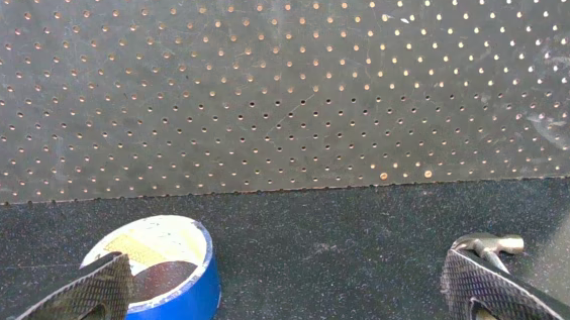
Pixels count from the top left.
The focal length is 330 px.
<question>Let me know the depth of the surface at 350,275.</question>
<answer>Depth: 27.6 centimeters.</answer>
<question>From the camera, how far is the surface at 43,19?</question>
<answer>29.7 centimeters.</answer>
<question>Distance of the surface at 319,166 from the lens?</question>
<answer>The depth is 36.0 centimeters.</answer>
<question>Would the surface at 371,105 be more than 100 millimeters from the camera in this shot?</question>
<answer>Yes</answer>
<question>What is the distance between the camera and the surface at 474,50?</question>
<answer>Around 30.4 centimeters.</answer>
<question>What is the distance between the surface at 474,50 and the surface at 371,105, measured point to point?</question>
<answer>Straight line: 10.5 centimeters.</answer>
